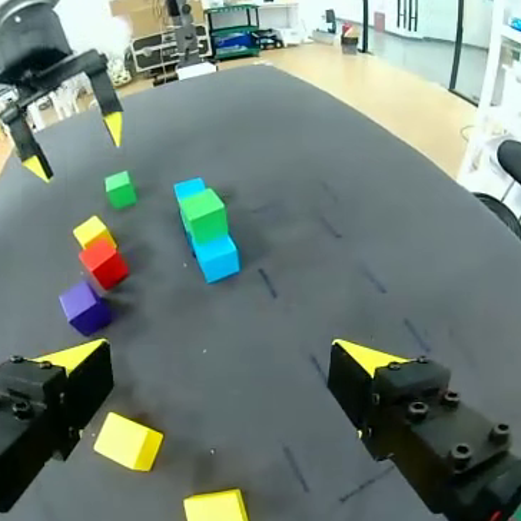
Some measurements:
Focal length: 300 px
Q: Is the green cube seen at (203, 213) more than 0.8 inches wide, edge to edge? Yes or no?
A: Yes
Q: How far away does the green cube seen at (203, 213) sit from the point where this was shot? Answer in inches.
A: 9.1
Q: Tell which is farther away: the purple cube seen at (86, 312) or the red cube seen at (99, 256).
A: red cube
